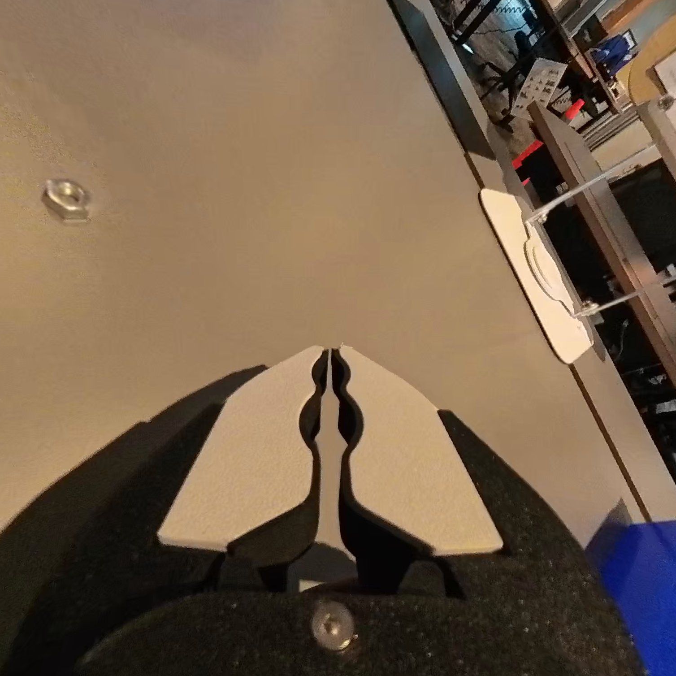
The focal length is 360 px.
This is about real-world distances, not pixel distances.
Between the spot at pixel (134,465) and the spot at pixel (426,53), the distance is 609 mm.
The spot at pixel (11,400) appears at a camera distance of 108 mm.
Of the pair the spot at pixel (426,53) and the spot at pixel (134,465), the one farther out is the spot at pixel (426,53).
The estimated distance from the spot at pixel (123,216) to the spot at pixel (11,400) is 87 mm.
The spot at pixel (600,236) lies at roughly 1417 mm from the camera.
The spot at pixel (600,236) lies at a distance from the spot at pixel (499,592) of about 1711 mm.
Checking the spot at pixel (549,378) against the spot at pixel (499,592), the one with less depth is the spot at pixel (499,592).
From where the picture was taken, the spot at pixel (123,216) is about 157 mm away.
